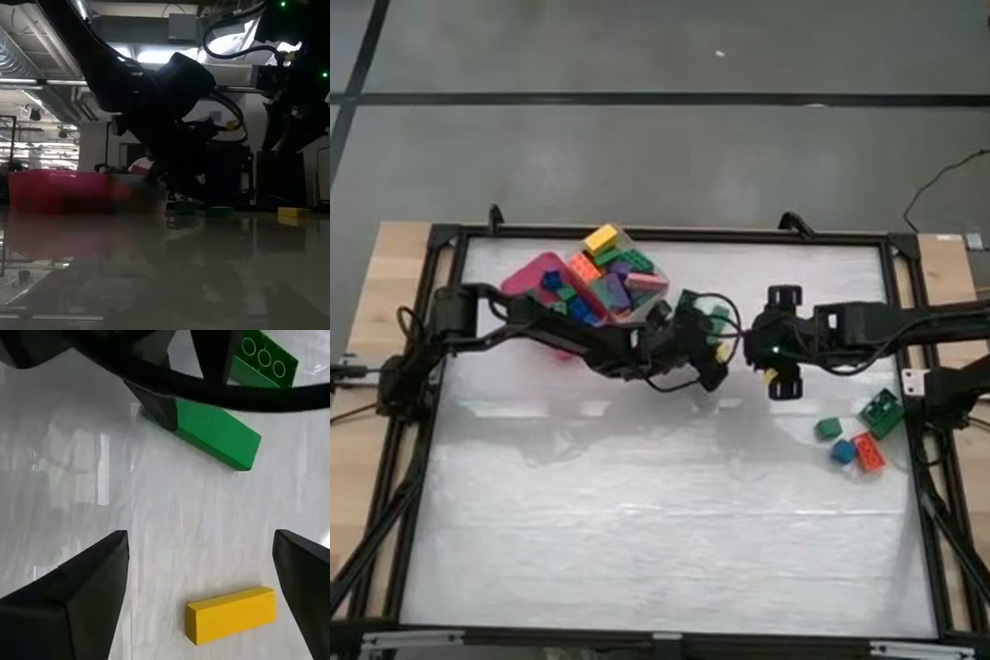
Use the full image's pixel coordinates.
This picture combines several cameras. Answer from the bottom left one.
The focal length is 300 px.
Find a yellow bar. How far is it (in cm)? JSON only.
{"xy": [231, 612], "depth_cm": 22.1}
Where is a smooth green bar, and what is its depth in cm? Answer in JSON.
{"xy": [216, 434], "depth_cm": 21.4}
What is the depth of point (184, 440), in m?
0.22
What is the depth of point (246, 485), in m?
0.24
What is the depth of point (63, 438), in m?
0.18
